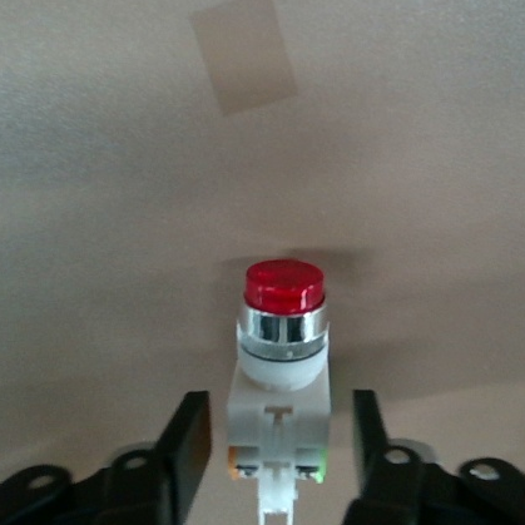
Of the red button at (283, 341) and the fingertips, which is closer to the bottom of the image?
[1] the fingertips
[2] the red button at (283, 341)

[1]

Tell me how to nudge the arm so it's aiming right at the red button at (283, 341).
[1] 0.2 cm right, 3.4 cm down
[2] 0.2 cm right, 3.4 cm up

[2]

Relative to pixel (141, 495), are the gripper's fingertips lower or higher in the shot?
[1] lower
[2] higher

[2]

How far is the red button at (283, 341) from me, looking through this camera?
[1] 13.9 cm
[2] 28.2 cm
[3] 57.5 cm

[1]

